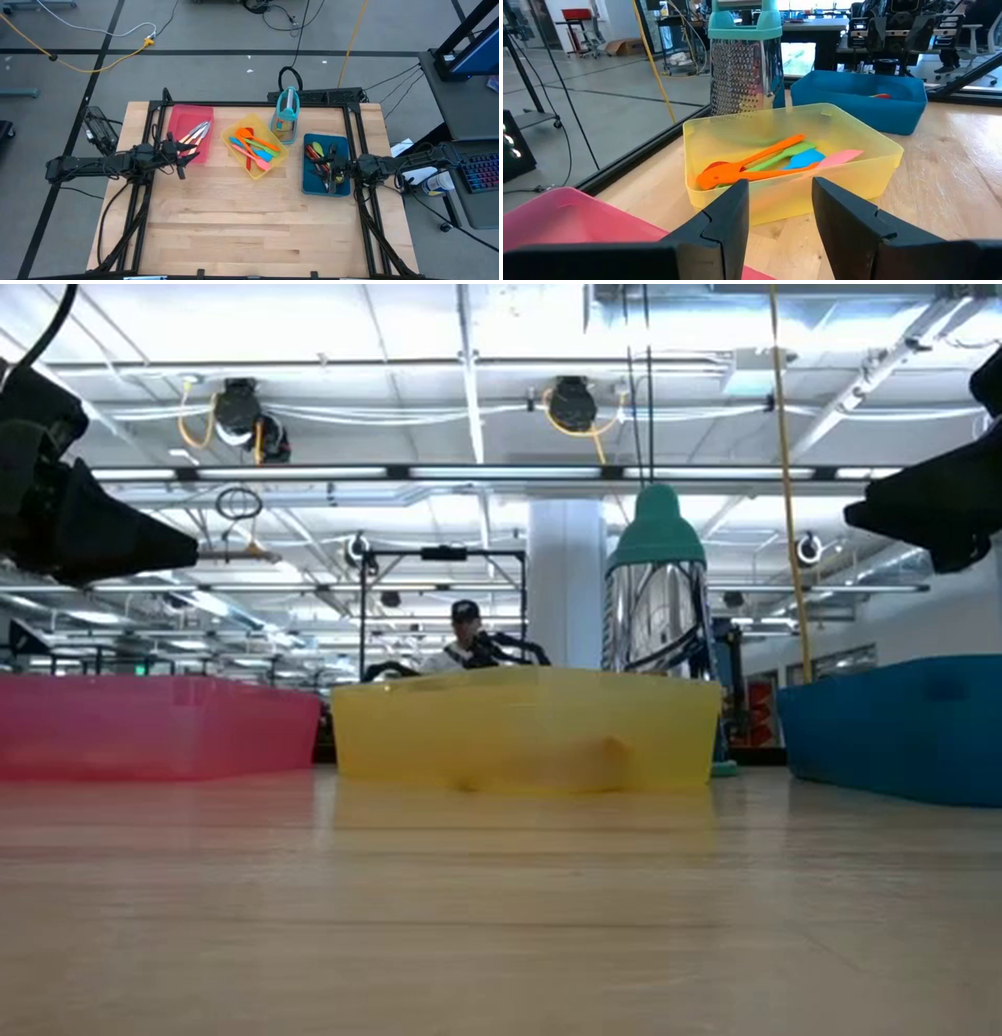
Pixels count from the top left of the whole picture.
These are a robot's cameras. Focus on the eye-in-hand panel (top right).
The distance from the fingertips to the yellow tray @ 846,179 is 198 mm.
